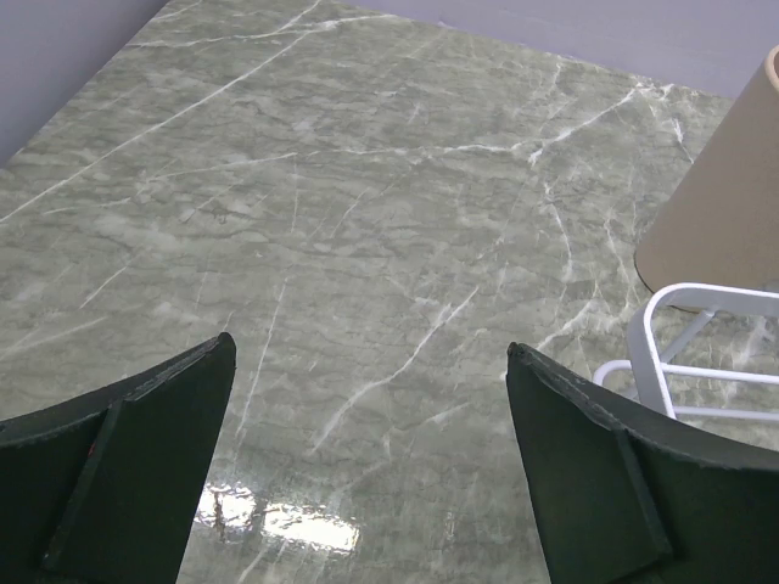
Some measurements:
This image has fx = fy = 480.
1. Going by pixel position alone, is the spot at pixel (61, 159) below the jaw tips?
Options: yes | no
no
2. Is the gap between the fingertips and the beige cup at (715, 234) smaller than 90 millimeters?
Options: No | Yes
No
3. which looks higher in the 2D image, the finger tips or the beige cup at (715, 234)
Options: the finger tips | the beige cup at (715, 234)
the beige cup at (715, 234)
